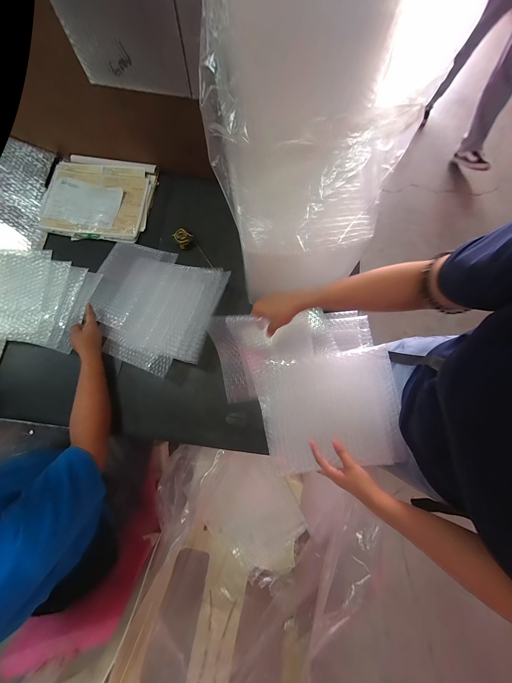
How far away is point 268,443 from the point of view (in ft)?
1.63

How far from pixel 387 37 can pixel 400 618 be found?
6.542 feet

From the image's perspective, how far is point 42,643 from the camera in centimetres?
49.7

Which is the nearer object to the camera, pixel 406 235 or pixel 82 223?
pixel 82 223

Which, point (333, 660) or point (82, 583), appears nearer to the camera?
point (82, 583)

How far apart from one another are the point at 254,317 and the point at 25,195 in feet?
2.75

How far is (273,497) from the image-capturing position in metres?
0.74

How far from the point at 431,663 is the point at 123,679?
4.899ft

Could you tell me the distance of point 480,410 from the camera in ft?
0.87

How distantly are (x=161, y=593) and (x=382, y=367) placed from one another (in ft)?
2.64

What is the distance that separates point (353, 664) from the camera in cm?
104.4

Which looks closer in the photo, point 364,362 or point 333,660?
point 364,362

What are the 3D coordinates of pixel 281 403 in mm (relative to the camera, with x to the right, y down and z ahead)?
(56, 136, 498)

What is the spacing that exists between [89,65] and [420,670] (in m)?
2.47

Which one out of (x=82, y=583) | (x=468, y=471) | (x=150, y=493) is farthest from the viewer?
(x=150, y=493)

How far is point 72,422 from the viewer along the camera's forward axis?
20.96 inches

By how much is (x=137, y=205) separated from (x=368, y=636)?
208.1cm

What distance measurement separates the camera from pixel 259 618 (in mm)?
614

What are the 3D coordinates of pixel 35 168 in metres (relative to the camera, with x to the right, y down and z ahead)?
(-0.687, -0.538, 0.706)

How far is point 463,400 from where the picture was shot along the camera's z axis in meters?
0.27

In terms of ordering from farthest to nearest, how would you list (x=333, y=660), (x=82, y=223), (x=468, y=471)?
(x=333, y=660), (x=82, y=223), (x=468, y=471)

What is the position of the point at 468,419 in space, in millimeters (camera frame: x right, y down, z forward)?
(250, 91, 266)

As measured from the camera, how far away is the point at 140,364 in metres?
0.56
